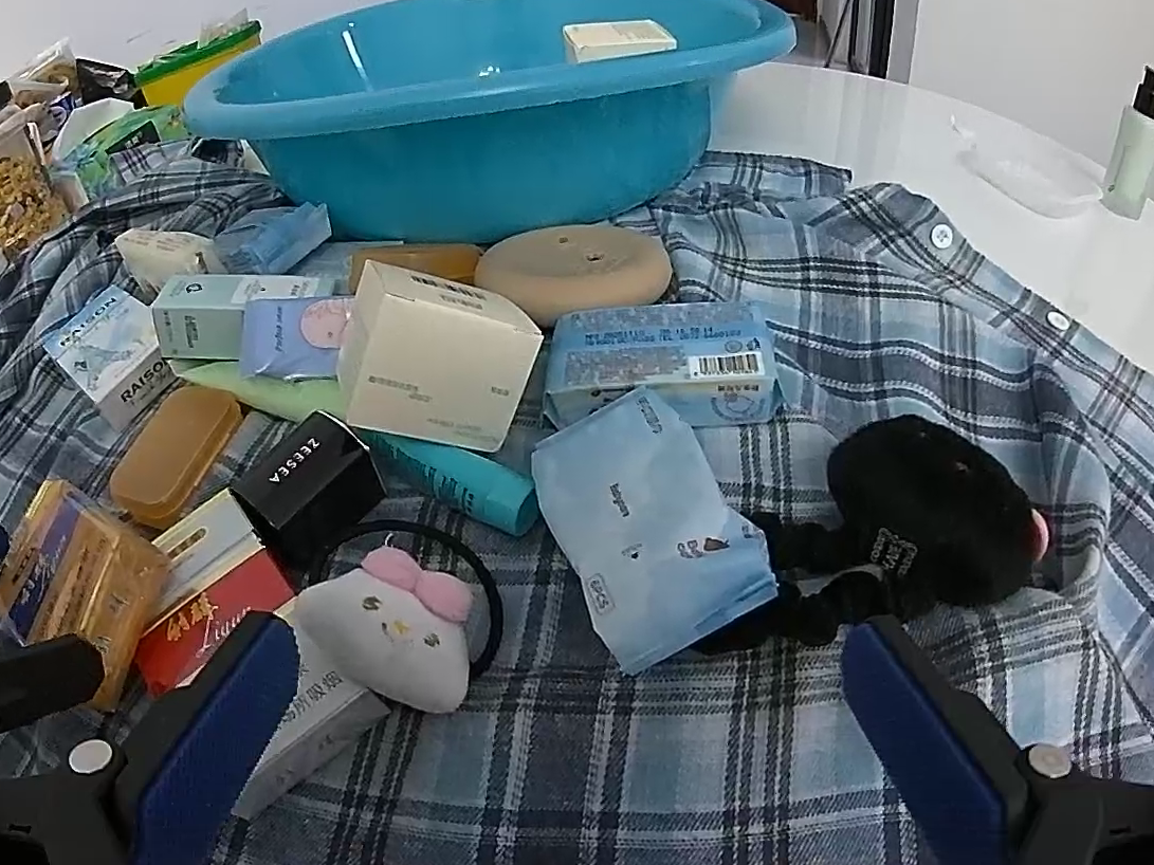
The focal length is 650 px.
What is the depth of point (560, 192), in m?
0.279
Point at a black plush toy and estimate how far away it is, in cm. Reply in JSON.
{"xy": [937, 507], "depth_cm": 14.8}
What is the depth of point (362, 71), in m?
0.427
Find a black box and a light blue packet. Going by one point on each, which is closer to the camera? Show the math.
Black box: at (304, 486), depth: about 19.2 cm
Light blue packet: at (642, 518), depth: about 15.9 cm
Compare the depths: 15.9 < 19.2
Closer to the camera: light blue packet
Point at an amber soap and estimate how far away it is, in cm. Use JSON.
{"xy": [178, 453], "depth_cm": 22.0}
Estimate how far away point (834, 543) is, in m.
0.177
